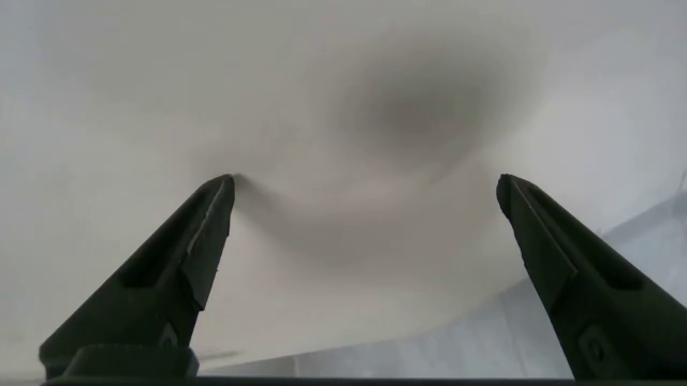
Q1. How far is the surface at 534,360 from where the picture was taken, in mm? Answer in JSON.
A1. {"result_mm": 587}

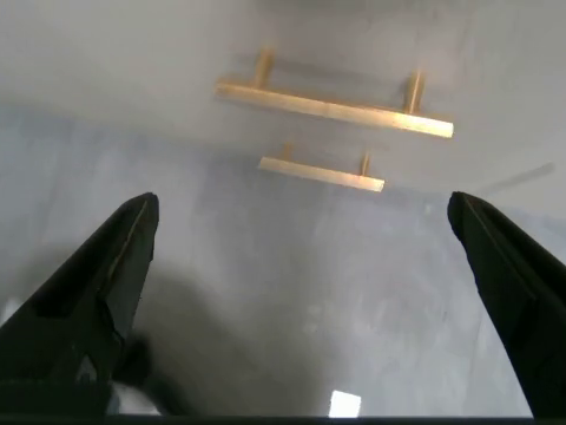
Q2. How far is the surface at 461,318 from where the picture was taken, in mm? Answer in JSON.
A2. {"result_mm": 581}

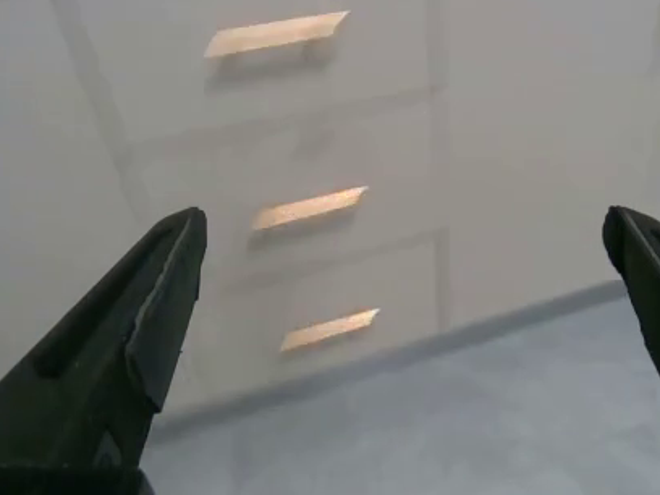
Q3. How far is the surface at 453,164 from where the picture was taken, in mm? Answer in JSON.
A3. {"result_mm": 737}

